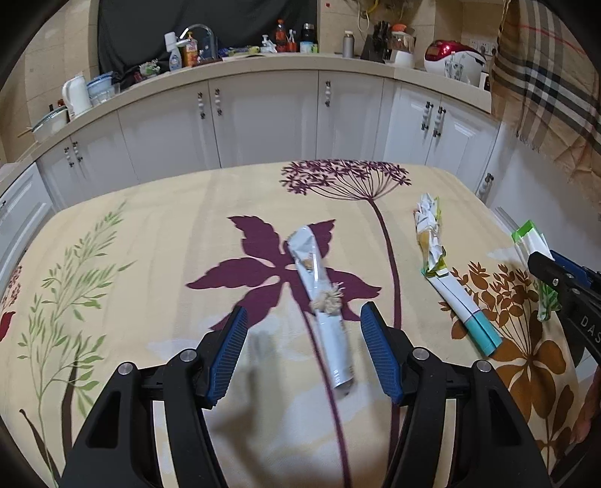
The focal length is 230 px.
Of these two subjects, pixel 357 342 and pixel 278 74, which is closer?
pixel 357 342

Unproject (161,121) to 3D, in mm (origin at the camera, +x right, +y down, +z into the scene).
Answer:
(-592, -544, 708)

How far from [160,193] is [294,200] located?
17.9 cm

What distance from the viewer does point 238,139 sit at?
868 millimetres

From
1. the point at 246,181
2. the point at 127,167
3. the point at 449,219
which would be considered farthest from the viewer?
the point at 127,167

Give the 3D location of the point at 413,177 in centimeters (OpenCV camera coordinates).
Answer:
(14.7, -10.0, 27.3)

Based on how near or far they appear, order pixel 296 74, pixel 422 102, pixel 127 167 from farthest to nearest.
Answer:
1. pixel 127 167
2. pixel 296 74
3. pixel 422 102

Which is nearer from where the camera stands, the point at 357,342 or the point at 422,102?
the point at 357,342

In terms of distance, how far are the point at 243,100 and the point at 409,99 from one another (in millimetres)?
673

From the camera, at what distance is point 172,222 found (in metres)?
0.207

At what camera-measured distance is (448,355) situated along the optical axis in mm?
118

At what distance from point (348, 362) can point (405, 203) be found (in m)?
0.185

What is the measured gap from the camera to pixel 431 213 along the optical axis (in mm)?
188

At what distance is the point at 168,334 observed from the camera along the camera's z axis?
12.8 cm

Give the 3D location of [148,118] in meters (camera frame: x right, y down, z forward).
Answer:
(-0.649, -0.557, 0.677)

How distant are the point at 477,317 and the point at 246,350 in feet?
0.505

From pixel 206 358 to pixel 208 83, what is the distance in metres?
0.961

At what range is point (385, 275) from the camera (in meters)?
0.166

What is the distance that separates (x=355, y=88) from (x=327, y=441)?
107.0 cm

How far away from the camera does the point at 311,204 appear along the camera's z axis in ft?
0.737

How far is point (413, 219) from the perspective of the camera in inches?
8.34

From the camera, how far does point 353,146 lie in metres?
1.001
